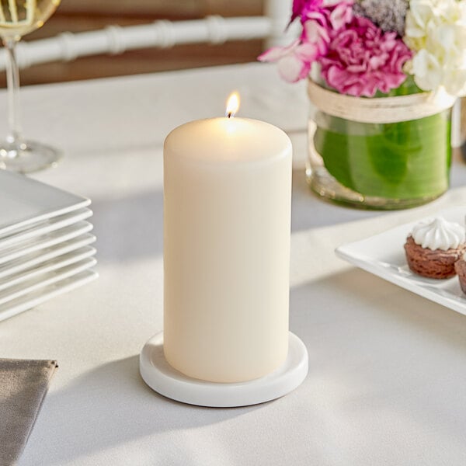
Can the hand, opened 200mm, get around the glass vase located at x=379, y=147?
Yes
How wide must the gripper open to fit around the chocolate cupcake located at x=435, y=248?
42mm
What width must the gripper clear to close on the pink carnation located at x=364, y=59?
70mm
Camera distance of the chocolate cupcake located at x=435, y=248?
905mm
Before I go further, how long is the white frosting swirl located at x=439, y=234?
37mm
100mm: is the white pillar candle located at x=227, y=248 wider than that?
No
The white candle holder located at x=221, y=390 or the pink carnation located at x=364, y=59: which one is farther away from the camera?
The pink carnation
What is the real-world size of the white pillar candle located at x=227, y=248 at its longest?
154mm
